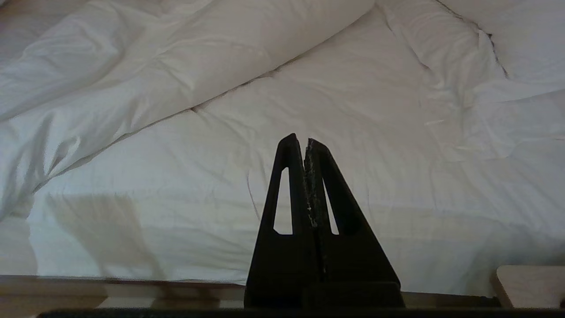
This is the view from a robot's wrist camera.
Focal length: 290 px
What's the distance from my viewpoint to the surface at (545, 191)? 411 millimeters
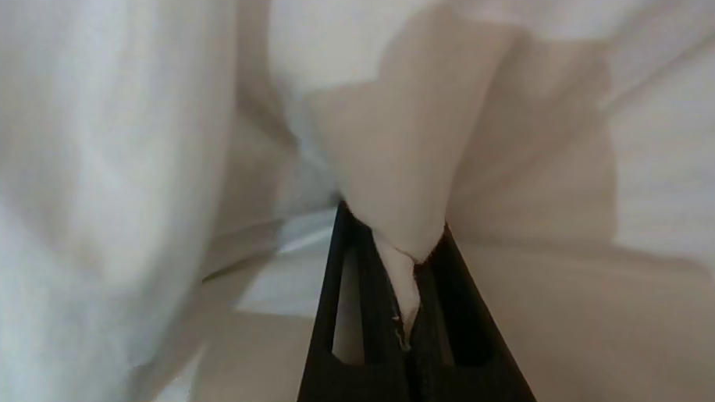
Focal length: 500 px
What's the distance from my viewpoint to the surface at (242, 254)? 136 millimeters
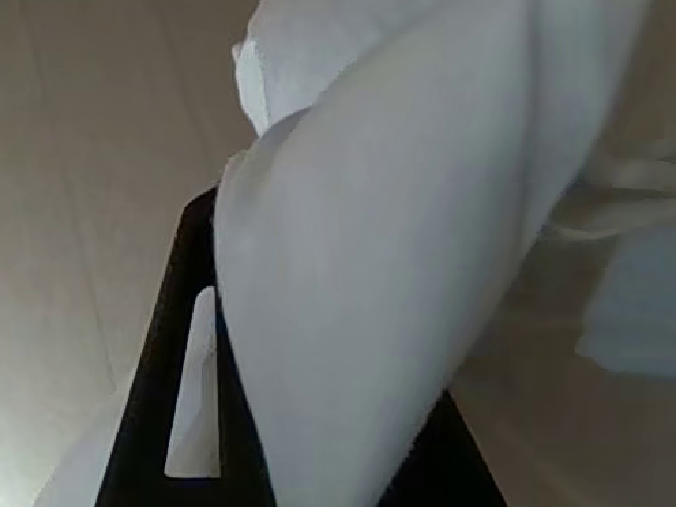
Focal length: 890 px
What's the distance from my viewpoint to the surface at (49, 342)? 1124 millimeters
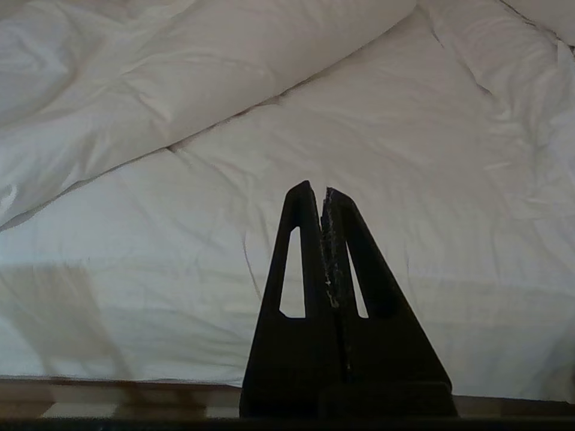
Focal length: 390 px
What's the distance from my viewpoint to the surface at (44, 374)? 526 millimeters
